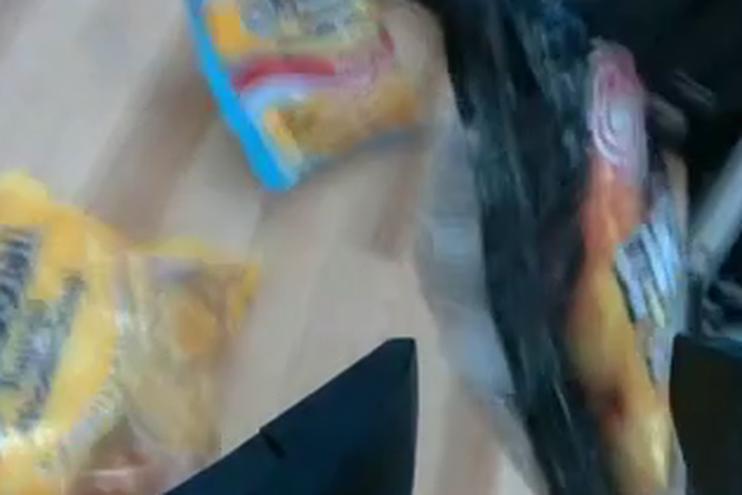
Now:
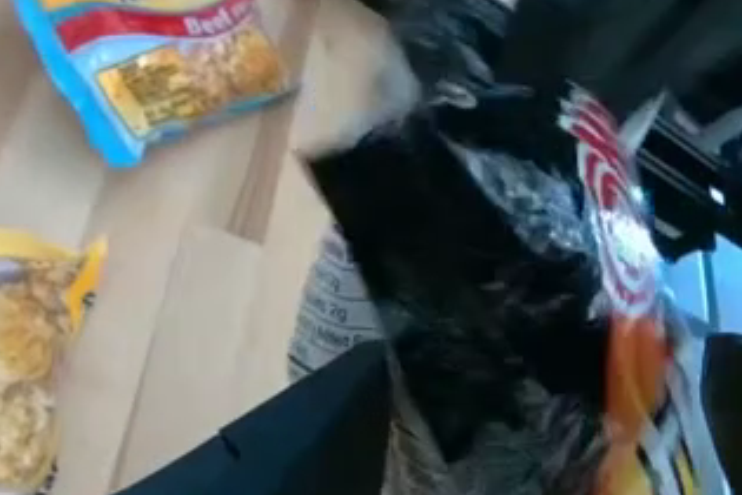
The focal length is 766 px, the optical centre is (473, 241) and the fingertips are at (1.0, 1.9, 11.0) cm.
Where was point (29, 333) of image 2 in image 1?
[201, 324]
